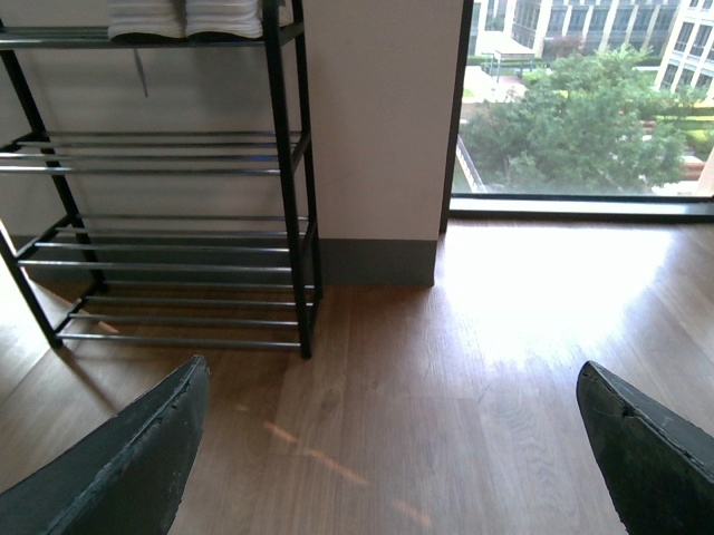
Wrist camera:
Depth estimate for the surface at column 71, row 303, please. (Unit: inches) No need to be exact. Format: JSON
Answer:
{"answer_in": 37}
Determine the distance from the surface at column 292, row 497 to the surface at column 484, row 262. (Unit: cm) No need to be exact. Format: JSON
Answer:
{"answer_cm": 71}
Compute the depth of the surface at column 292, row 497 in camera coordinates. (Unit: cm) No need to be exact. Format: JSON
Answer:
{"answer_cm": 61}
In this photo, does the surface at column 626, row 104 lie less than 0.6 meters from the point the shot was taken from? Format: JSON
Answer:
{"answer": false}
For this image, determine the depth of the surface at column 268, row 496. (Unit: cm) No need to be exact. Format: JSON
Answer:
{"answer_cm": 61}
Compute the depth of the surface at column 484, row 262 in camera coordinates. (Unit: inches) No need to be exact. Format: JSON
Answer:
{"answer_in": 43}
